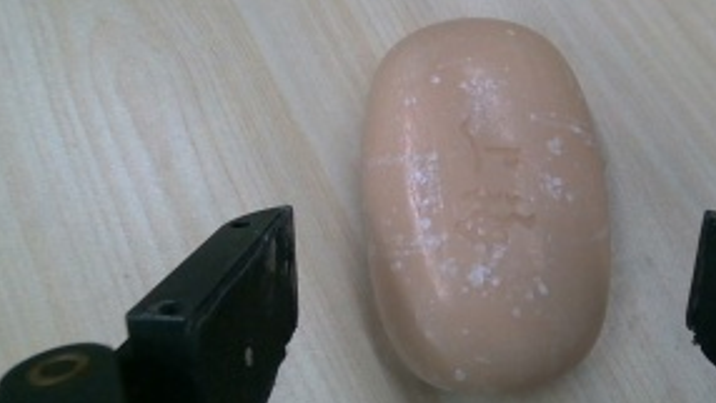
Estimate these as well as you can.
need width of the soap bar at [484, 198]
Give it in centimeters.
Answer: About 5.7 cm across.
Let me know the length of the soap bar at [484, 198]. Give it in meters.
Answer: It measures roughly 0.090 m.
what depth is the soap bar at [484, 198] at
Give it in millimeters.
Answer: Looks like 121 mm.
